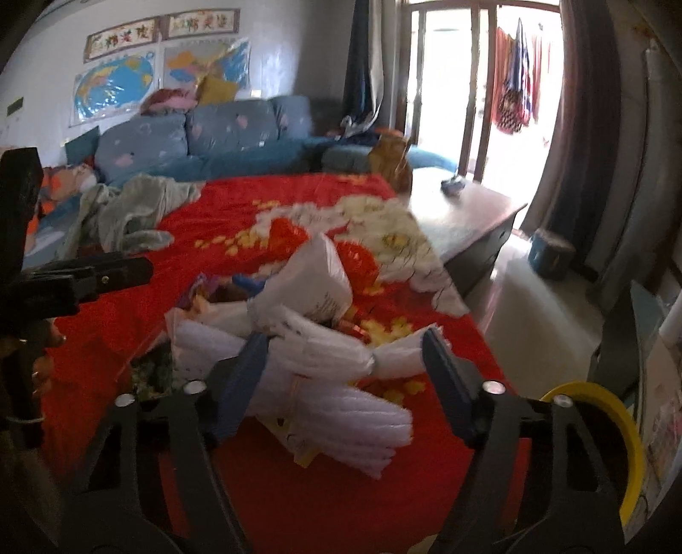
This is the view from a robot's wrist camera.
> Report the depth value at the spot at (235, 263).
Roughly 13.2 in.
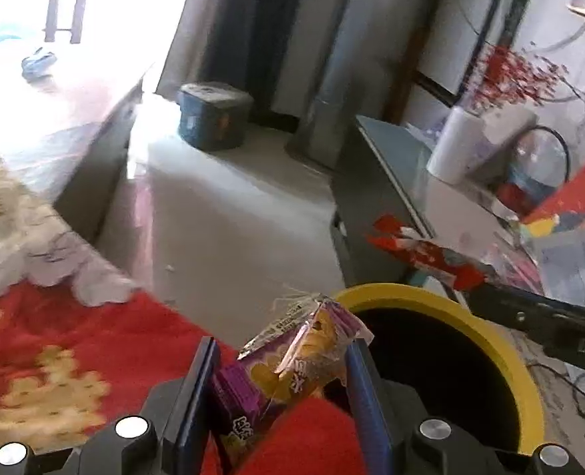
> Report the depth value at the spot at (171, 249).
Roughly 47.1 in.
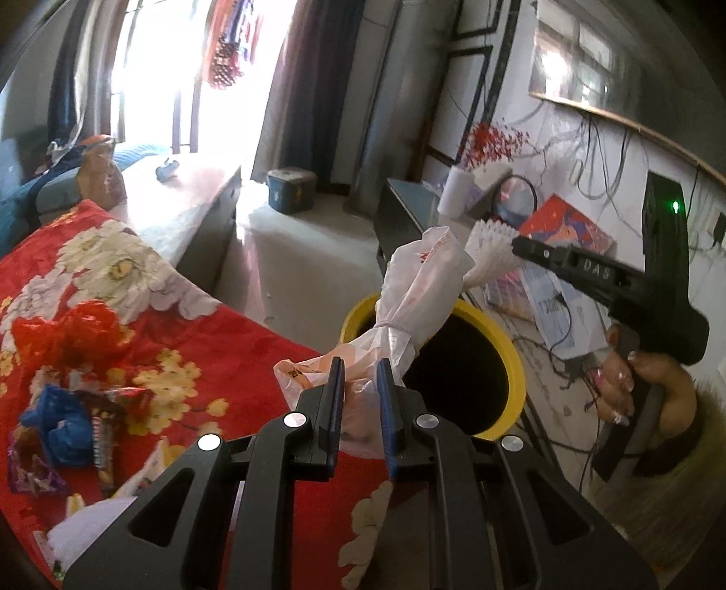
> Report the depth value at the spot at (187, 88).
Roughly 55.3 in.
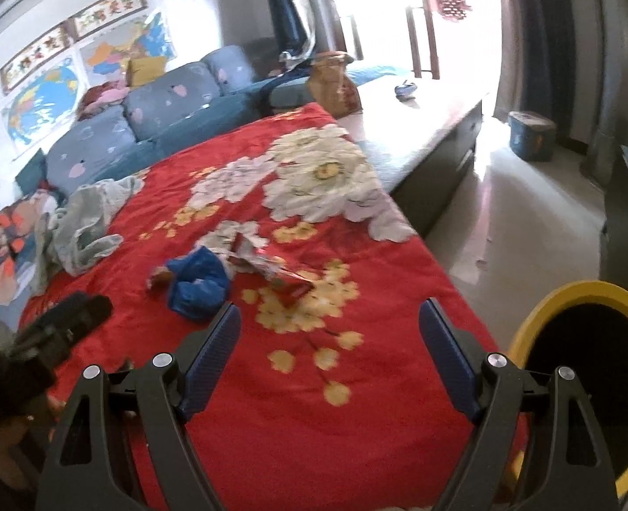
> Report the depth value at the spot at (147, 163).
Roughly 62.2 in.
